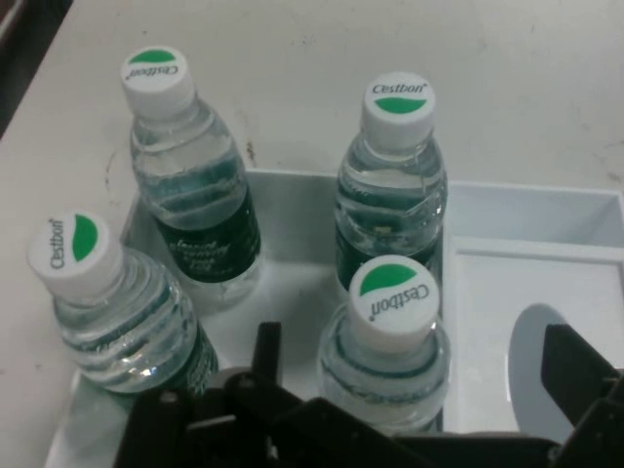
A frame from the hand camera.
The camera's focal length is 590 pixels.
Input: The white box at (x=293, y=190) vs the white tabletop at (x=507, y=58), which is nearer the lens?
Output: white box
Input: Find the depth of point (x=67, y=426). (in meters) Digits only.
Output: 0.301
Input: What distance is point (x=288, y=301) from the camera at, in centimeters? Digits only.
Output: 41.3
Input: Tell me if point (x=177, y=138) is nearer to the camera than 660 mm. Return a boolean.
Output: True
